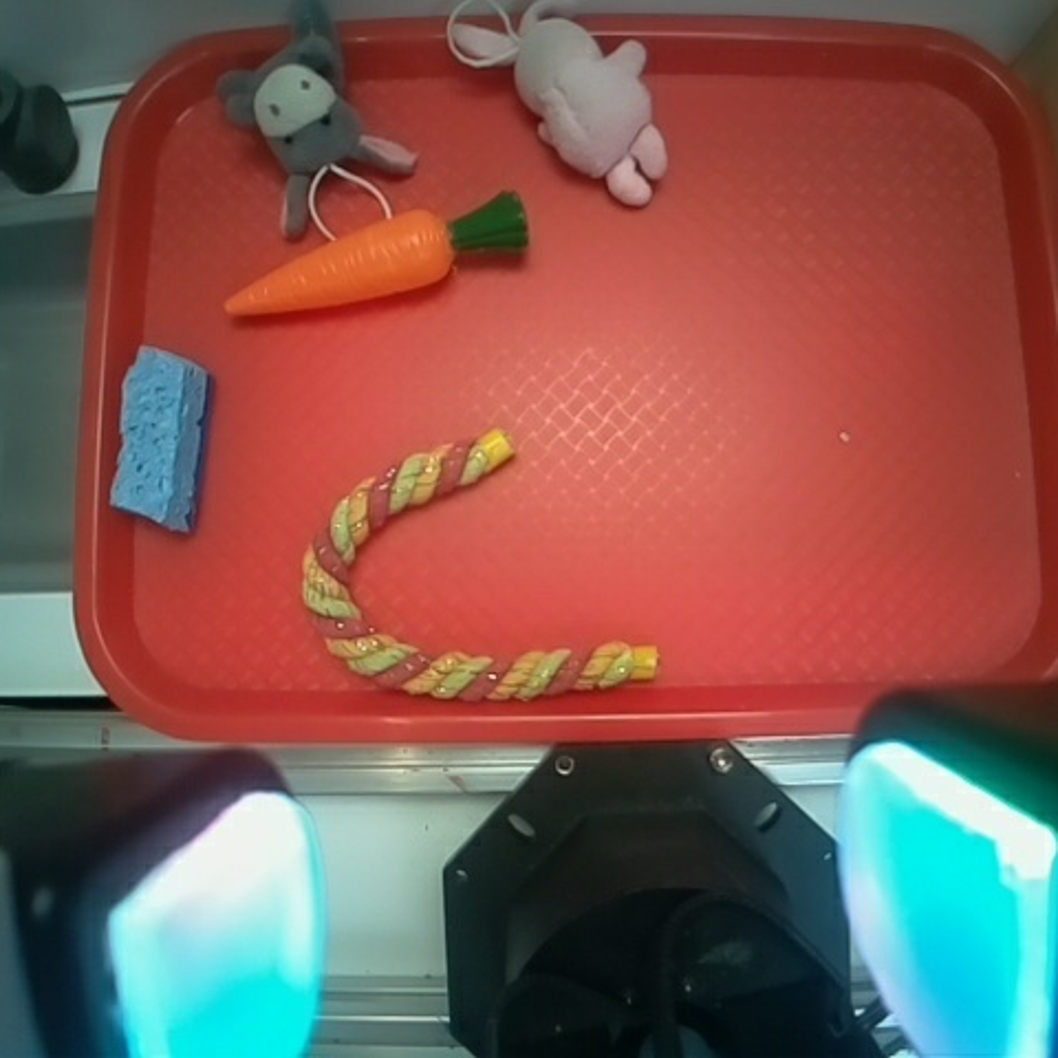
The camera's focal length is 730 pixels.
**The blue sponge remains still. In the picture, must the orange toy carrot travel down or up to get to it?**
down

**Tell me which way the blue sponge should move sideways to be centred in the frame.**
right

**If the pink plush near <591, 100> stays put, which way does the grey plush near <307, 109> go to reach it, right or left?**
right

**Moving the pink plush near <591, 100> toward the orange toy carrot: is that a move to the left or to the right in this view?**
left

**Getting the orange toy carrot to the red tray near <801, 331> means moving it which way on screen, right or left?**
right

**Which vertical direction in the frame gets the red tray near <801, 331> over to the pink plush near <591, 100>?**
up

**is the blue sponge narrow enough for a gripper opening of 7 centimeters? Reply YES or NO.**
YES

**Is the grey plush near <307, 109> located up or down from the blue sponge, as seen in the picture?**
up

